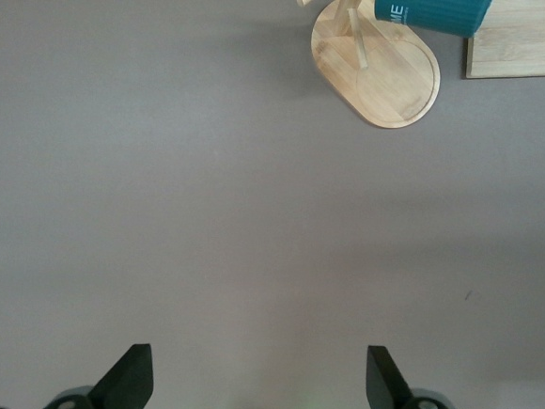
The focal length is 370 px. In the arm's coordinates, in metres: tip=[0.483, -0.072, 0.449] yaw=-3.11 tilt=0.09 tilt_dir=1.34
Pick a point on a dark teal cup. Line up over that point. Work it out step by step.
Dark teal cup: at (459, 18)
Spot straight below the gripper: (282, 220)
Error right in the image ≈ 0.167 m
Error up in the image ≈ 0.217 m
Image right, in the arm's axes = (cos(yaw), sin(yaw)) = (cos(-3.11), sin(-3.11)) = (-1.000, -0.032)
Image up, in the arm's axes = (-sin(yaw), cos(yaw)) = (0.032, -1.000)
Move = error right * image right + error up * image up = 0.167 * (-1.000, -0.032) + 0.217 * (0.032, -1.000) = (-0.160, -0.222) m
New position = tip + move = (0.483, -0.072) + (-0.160, -0.222) = (0.323, -0.294) m
Length of the move = sqrt((-0.160)^2 + (-0.222)^2) = 0.274 m
Already lined up (within 0.02 m)? 0.274 >= 0.02, so no
